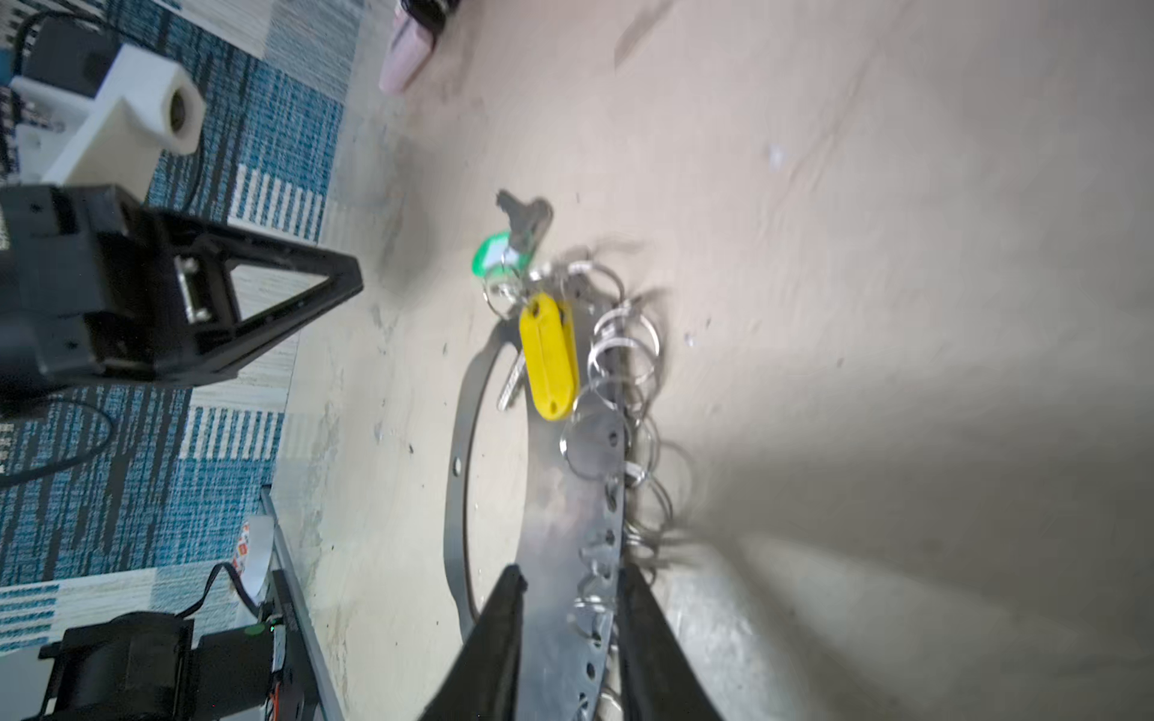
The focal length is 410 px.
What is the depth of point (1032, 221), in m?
0.073
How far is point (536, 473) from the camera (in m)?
0.160
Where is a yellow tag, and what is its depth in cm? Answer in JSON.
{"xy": [547, 334], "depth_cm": 15.4}
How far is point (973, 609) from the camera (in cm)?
7.2
